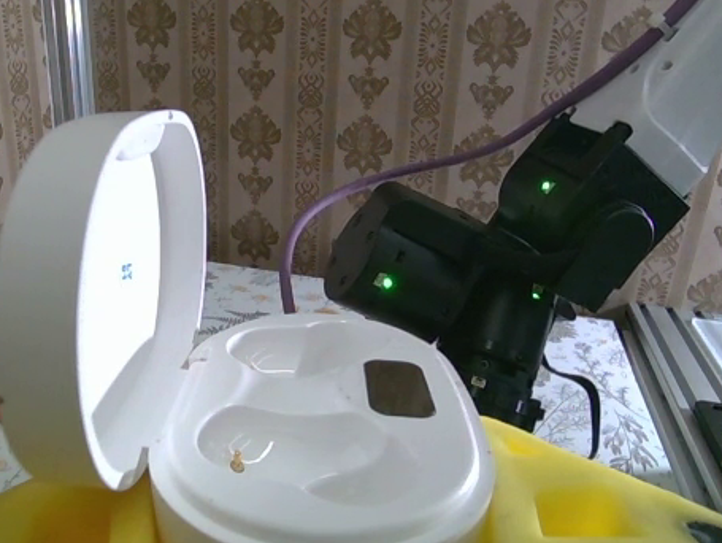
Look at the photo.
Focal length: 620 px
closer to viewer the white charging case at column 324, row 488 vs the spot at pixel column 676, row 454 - The white charging case at column 324, row 488
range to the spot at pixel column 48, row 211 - 6 centimetres
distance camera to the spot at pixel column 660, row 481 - 47 centimetres
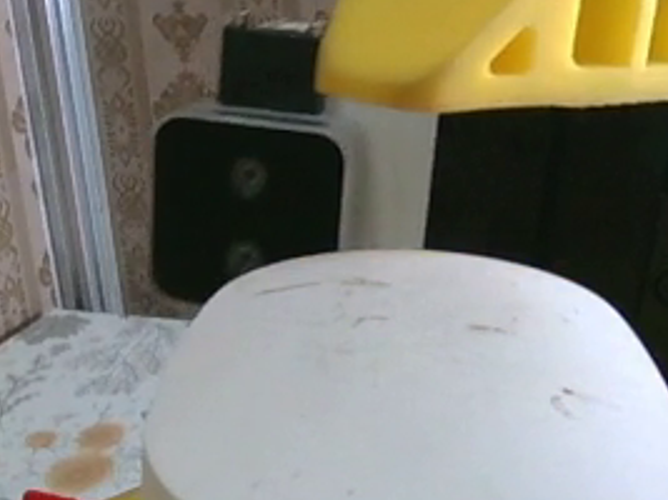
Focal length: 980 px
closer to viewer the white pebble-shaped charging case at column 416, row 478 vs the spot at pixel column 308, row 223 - The white pebble-shaped charging case at column 416, row 478
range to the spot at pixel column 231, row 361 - 7 centimetres
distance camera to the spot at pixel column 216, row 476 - 6 centimetres
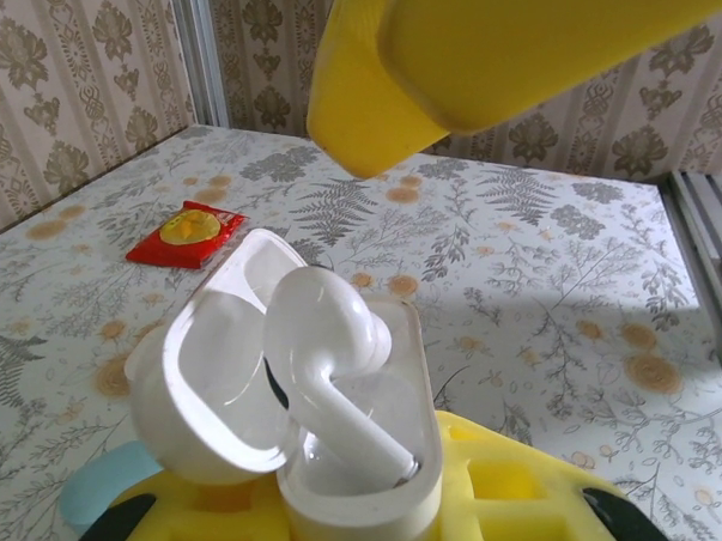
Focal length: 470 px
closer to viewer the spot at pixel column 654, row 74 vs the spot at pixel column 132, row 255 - The spot at pixel column 132, row 255
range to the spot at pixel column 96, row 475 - 26 centimetres
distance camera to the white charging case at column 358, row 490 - 6 centimetres
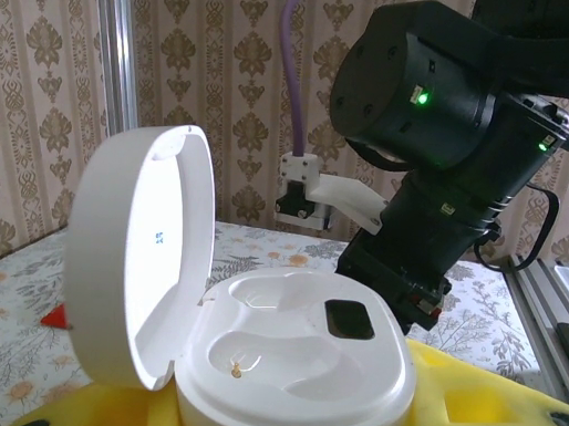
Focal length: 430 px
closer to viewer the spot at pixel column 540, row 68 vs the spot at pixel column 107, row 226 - The spot at pixel column 107, row 226
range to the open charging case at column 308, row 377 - 7 centimetres
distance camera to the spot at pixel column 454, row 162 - 21 centimetres
